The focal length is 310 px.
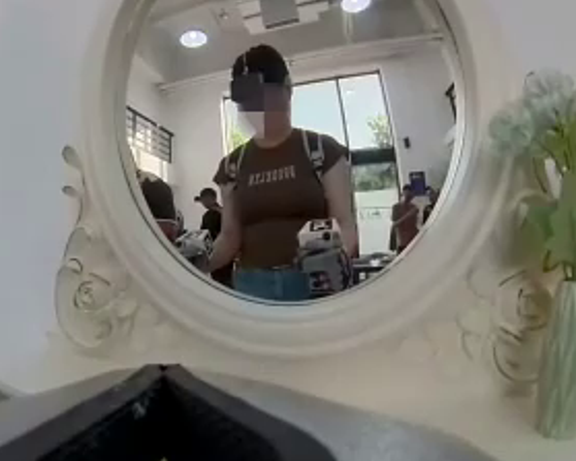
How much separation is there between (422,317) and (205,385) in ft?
0.93

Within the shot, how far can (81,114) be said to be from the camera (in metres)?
0.36

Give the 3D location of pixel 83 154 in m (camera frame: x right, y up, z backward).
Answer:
(-0.278, 0.110, -0.361)

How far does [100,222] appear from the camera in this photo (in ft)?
1.17

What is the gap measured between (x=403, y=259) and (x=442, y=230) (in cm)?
4.9

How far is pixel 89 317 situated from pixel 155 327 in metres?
0.10

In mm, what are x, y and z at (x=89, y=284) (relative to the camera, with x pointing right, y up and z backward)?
(-257, -77, -353)

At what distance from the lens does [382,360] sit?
0.33 metres

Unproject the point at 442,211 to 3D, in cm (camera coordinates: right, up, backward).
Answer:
(16.0, 1.7, -33.3)

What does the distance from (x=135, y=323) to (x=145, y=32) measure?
448 mm

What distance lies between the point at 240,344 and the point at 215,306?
4.9 centimetres

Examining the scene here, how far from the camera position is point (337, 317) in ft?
1.05

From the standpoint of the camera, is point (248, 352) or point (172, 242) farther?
point (172, 242)

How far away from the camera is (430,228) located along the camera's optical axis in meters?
0.34

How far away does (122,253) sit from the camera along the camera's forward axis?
0.35 meters

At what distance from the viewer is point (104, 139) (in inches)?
14.53

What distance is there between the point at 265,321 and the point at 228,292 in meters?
0.06

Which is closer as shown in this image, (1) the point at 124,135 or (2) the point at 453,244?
(2) the point at 453,244

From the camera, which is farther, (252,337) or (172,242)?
(172,242)

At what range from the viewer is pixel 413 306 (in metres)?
0.31

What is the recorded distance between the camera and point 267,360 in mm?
337
